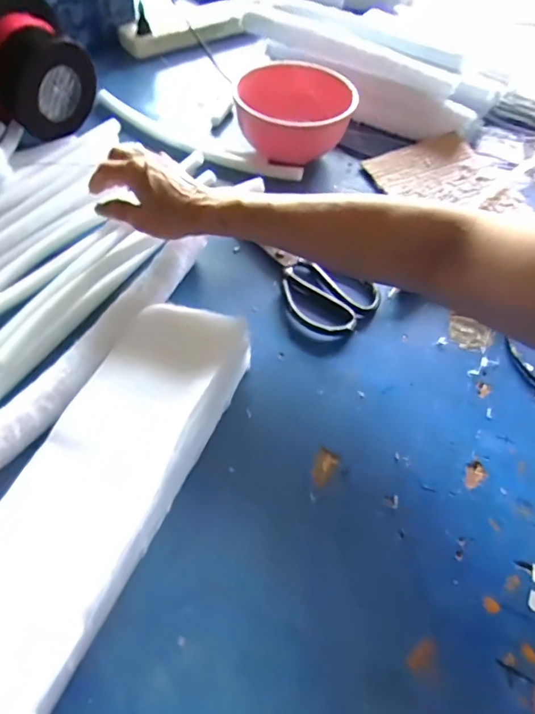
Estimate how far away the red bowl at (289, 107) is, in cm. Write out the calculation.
Edge pixels: (234, 102), (358, 102)
Physical span ≈ 16.1 cm
Span in the image = 358 - 234 = 124 px
Focal length ≈ 450 px
Depth = focal length × physical span / span in the image = 450 × 16.1 / 124 = 58.4 cm
